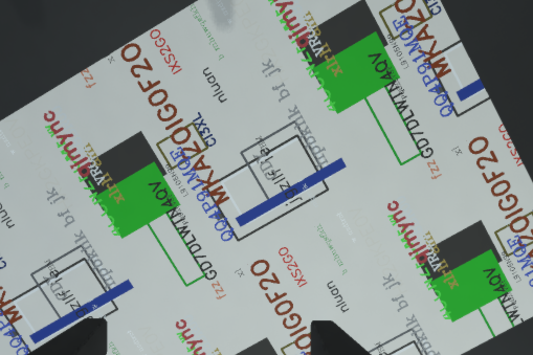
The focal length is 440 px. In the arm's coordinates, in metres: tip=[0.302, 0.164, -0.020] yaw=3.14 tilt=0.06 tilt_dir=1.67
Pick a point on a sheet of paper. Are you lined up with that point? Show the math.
Sheet of paper: pixel (242, 198)
Going straight down, the gripper lands at: (218, 263)
Error right in the picture ≈ 0.012 m
Error up in the picture ≈ 0.032 m
Picture right, in the arm's axes = (cos(yaw), sin(yaw)) = (cos(3.14), sin(3.14)) = (-1.000, 0.002)
Picture up, in the arm's axes = (-sin(yaw), cos(yaw)) = (-0.002, -1.000)
Move = error right × picture right + error up × picture up = 0.012 × (-1.000, 0.002) + 0.032 × (-0.002, -1.000) = (-0.012, -0.032) m
New position = tip + move = (0.302, 0.164) + (-0.012, -0.032) = (0.290, 0.132) m
Length of the move = √((-0.012)² + (-0.032)²) = 0.034 m
Lined up (within 0.02 m)? 0.034 ≥ 0.02, so no
